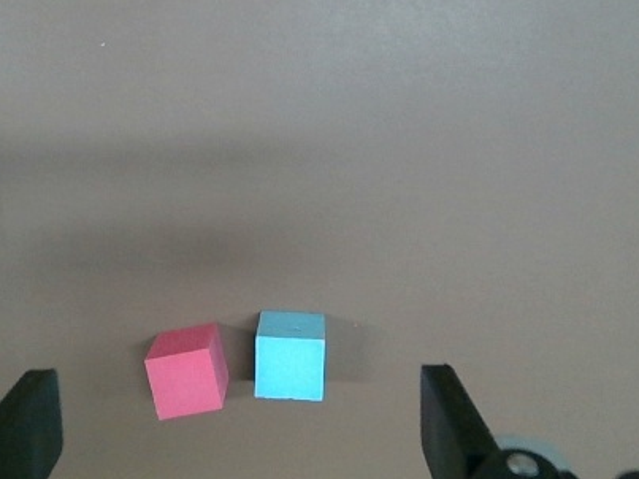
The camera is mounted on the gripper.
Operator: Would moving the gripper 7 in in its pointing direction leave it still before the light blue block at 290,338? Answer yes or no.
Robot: Yes.
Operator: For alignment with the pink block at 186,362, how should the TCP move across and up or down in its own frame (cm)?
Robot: It's 7.2 cm to the left and 17.1 cm down.
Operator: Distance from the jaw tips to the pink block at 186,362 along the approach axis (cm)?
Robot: Still 36.5 cm.
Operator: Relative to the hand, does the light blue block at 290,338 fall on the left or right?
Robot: right
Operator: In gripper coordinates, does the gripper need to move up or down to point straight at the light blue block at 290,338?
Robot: The gripper should go down.
